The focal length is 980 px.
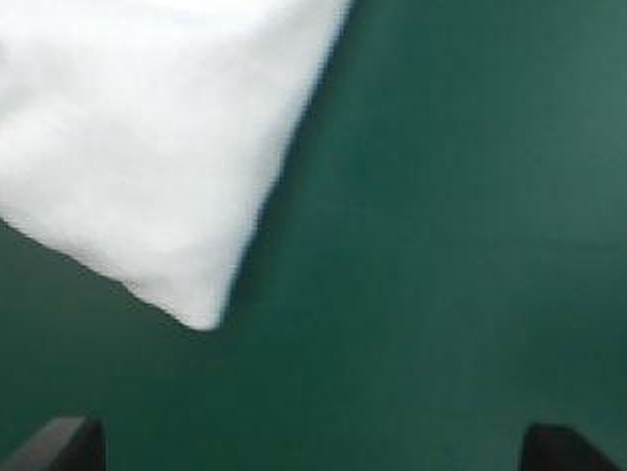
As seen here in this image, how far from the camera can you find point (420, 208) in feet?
0.826

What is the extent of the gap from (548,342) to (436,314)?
1.12 inches

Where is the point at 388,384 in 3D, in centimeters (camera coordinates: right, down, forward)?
(1.9, 3.8, 25.5)

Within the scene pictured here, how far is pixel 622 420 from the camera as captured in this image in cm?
23.3

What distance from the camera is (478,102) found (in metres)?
0.246

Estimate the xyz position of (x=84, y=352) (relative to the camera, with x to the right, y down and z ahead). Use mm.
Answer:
(-67, 34, 290)

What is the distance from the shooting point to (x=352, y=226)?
0.258 m

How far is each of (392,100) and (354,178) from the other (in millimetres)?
22

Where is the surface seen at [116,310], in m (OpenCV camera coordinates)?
(-0.057, 0.022, 0.286)

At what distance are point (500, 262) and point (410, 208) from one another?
2.6 cm

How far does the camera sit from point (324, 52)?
25.7cm

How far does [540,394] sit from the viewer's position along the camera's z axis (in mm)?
240

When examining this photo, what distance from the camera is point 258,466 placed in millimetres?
269

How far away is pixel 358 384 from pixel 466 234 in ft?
0.159

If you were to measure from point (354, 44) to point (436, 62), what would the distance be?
0.023 metres

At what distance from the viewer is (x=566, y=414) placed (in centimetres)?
23.7

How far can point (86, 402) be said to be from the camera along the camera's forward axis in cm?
28.9

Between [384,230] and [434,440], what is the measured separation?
0.055 meters
